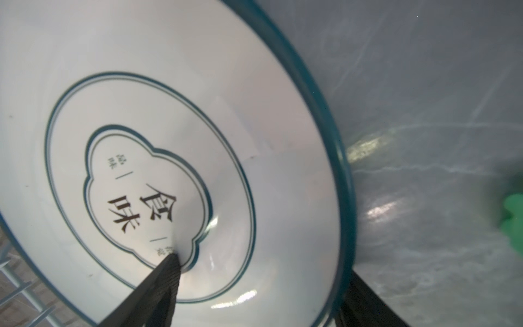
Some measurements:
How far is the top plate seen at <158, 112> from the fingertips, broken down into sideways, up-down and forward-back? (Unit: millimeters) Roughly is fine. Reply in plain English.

Move 39 mm left, 69 mm up and 15 mm forward.

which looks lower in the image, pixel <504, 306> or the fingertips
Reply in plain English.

Pixel <504, 306> is lower in the image.

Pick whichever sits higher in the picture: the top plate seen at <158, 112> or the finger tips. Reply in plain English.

In the picture, the top plate seen at <158, 112> appears higher than the finger tips.

